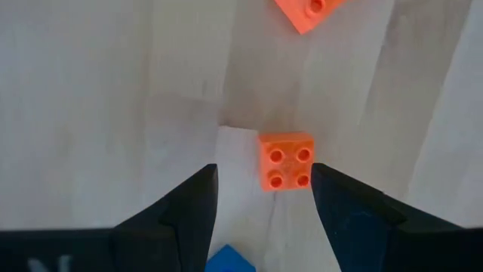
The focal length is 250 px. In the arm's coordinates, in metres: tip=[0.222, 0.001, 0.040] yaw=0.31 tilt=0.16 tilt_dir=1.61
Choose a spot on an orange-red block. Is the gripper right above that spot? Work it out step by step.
Orange-red block: pixel (285, 147)
Where the gripper would land: (251, 146)
Offset right in the picture ≈ 0.017 m
Offset up in the picture ≈ 0.005 m
Picture right, in the arm's axes = (cos(yaw), sin(yaw)) = (cos(0.31), sin(0.31)) = (0.952, 0.305)
Picture up, in the arm's axes = (-sin(yaw), cos(yaw)) = (-0.305, 0.952)
Move = offset right × picture right + offset up × picture up = 0.017 × (0.952, 0.305) + 0.005 × (-0.305, 0.952) = (0.015, 0.010) m
New position = tip + move = (0.222, 0.001) + (0.015, 0.010) = (0.237, 0.011) m
Distance to move = √(0.015² + 0.010²) = 0.018 m
Lined up (within 0.02 m)? 0.018 < 0.02, so yes
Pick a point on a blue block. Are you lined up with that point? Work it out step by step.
Blue block: pixel (227, 261)
Where the gripper would land: (251, 146)
Offset right in the picture ≈ -0.018 m
Offset up in the picture ≈ -0.085 m
Picture right, in the arm's axes = (cos(yaw), sin(yaw)) = (cos(0.31), sin(0.31)) = (0.952, 0.305)
Picture up, in the arm's axes = (-sin(yaw), cos(yaw)) = (-0.305, 0.952)
Move = offset right × picture right + offset up × picture up = -0.018 × (0.952, 0.305) + (-0.085) × (-0.305, 0.952) = (0.009, -0.086) m
New position = tip + move = (0.222, 0.001) + (0.009, -0.086) = (0.231, -0.085) m
Distance to move = √(0.009² + (-0.086)²) = 0.086 m
Lined up (within 0.02 m)? 0.086 ≥ 0.02, so no
